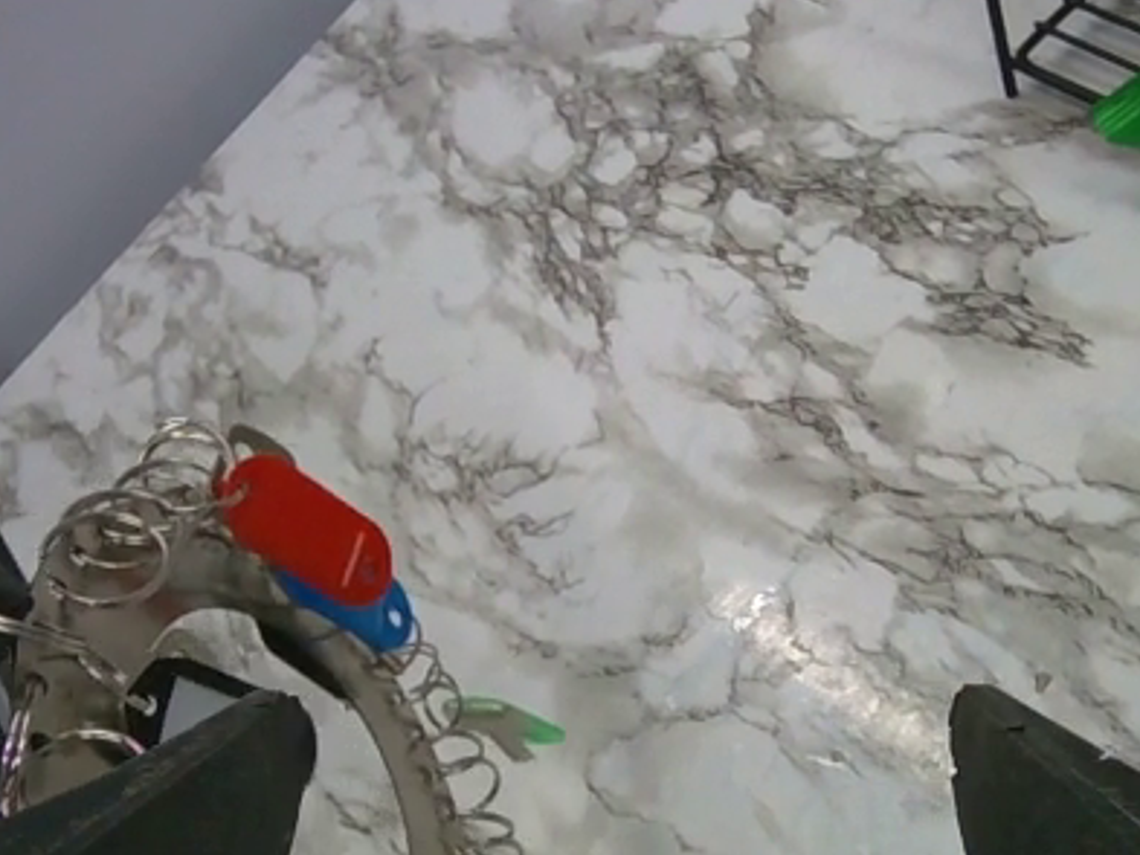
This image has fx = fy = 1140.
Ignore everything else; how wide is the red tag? 19 mm
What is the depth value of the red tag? 230 mm
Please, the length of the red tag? 39 mm
